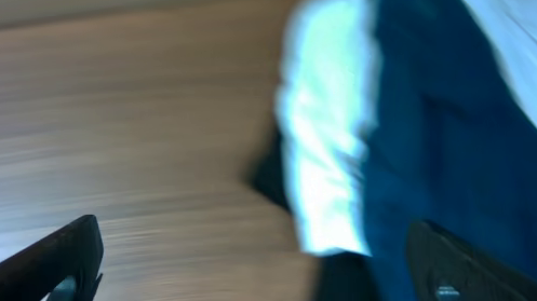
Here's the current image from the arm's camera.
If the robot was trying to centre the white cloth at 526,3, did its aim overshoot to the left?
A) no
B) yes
B
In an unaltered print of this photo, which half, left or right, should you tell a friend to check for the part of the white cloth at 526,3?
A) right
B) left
A
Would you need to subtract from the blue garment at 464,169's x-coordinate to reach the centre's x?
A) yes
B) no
A
